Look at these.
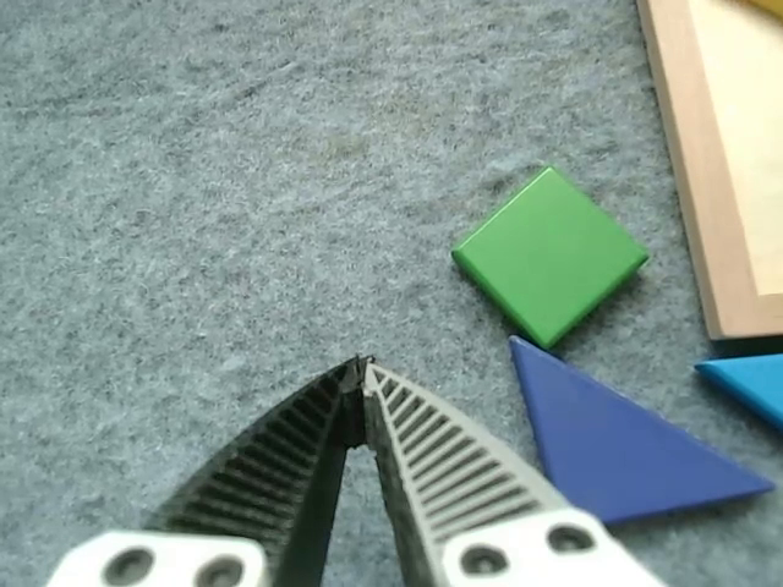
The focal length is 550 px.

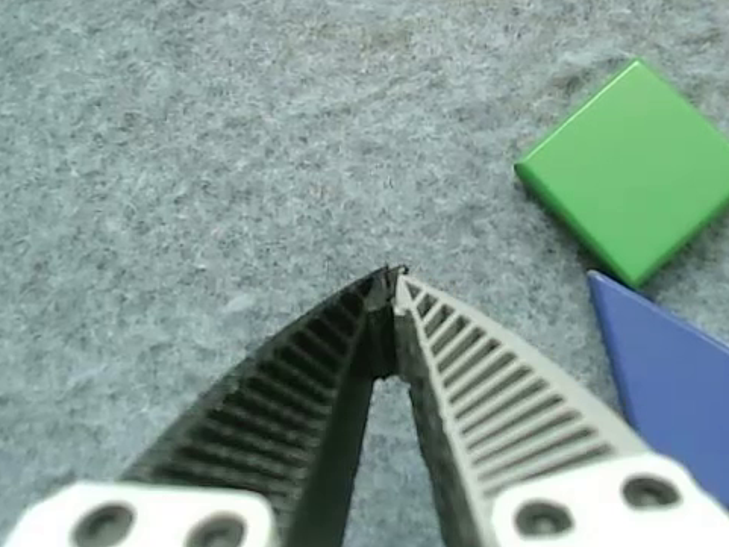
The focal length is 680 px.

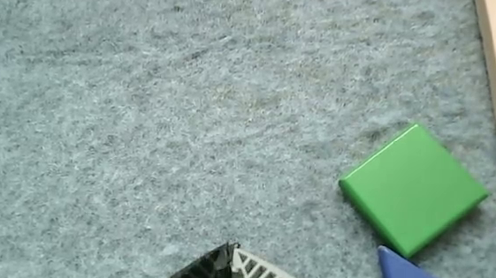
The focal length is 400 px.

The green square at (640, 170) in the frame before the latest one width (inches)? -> 1.4 inches
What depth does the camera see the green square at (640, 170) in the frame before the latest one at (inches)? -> 5.4 inches
